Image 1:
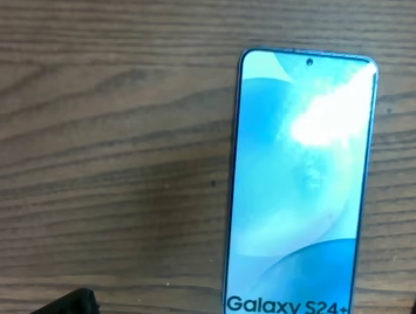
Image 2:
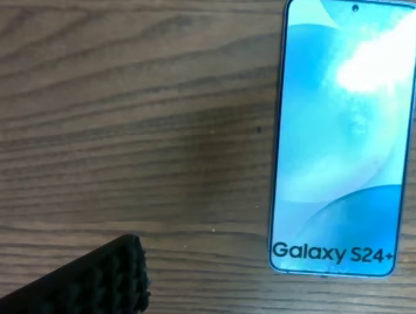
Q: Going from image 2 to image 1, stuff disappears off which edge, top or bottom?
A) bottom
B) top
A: A
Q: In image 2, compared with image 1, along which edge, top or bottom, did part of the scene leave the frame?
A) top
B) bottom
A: A
